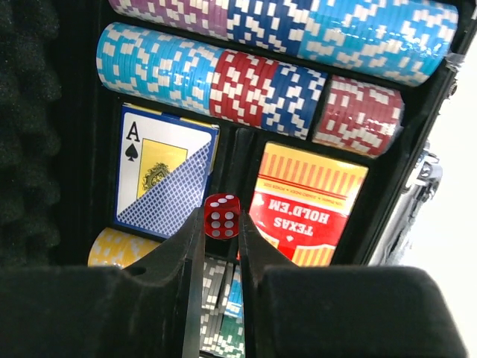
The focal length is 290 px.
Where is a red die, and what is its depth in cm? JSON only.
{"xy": [222, 206], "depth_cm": 14.6}
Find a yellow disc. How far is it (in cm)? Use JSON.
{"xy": [115, 247], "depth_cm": 21.4}
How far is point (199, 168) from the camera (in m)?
0.196
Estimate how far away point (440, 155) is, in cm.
19.8
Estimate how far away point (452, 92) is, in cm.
15.8
